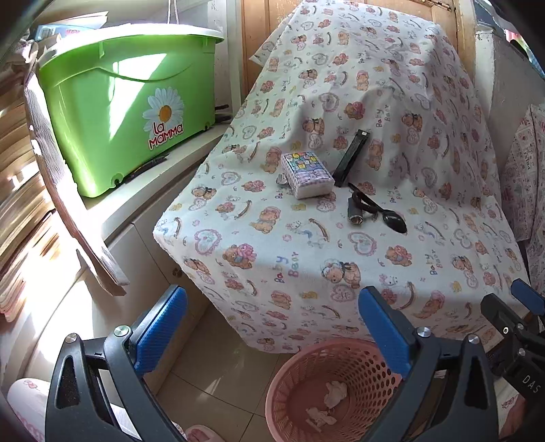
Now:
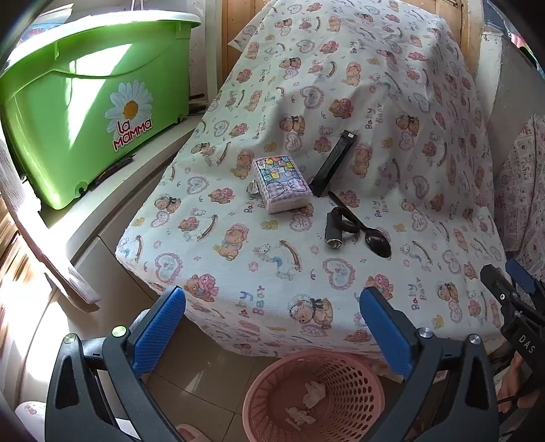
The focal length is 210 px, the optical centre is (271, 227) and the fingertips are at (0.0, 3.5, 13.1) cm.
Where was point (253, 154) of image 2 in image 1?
[280, 151]
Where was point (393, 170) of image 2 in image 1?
[403, 163]
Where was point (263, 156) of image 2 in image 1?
[290, 152]
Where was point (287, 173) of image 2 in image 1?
[312, 165]
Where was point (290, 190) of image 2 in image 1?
[315, 178]
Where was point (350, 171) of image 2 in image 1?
[365, 164]
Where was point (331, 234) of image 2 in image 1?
[353, 212]
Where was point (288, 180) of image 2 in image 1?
[313, 169]
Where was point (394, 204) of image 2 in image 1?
[406, 192]
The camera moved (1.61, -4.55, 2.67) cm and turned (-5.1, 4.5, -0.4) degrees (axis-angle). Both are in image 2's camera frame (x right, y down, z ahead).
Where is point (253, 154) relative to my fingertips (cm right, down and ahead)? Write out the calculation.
In image 1: (280, 151)
Lens distortion: small
Corrected for the turn = (280, 151) rotated by (5.1, -4.5, 0.4) degrees = (264, 129)
Disparity in y = 129 - 154 = -25 px
Pixels from centre = 129 - 227 = -98 px
Depth = (focal length * move down - pixels from centre * move ahead) / disparity = (210 * (-4.55) - (-98) * 2.67) / (-25) = (-955.5 - (-261.66)) / (-25) = -693.84 / (-25) = 27.8 cm
Right of the camera: about -2.5 cm
Down from the camera: about -10.1 cm
Offset = (right, down, depth) - fingertips = (-2.5, -10.1, 27.8) - (0.0, 3.5, 13.1) = (-2.5, -13.6, 14.7) cm
Between the fingers? no
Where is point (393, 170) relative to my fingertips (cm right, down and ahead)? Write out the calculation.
In image 1: (403, 163)
Lens distortion: too large to triangulate
Estimated depth: about 25.8 cm
Right of the camera: about 17.6 cm
Down from the camera: about -8.2 cm
Offset = (right, down, depth) - fingertips = (17.6, -8.2, 25.8) - (0.0, 3.5, 13.1) = (17.6, -11.7, 12.7) cm
Between the fingers? no
